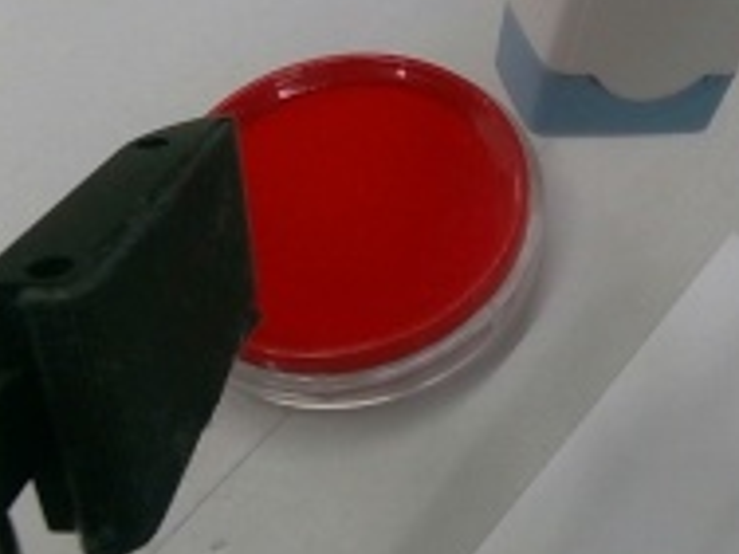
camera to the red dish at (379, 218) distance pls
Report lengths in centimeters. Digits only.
17.1
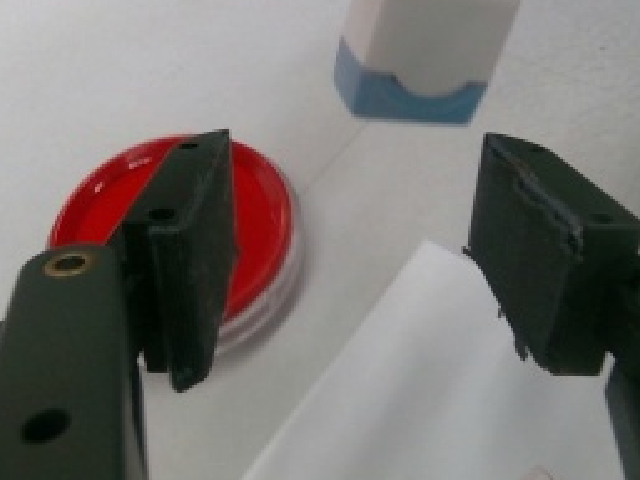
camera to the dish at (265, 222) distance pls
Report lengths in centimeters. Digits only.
16.8
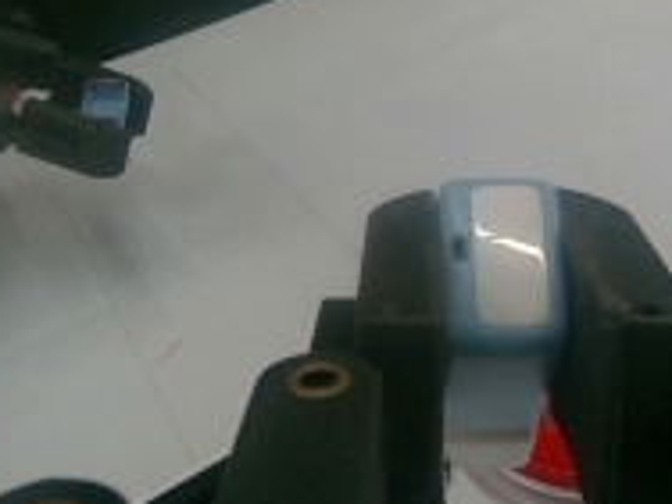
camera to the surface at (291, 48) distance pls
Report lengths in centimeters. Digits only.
48.4
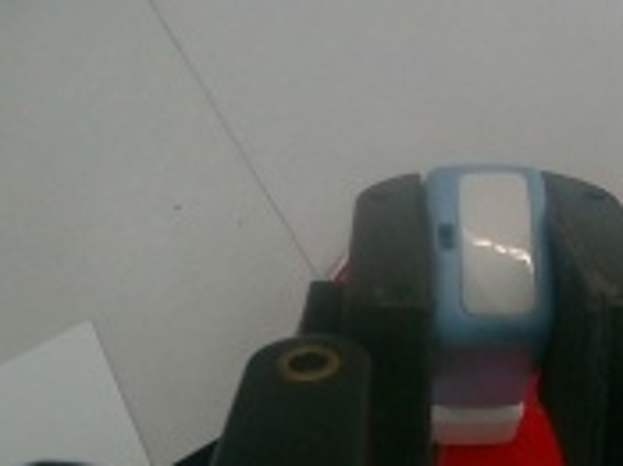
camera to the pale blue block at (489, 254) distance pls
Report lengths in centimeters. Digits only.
8.8
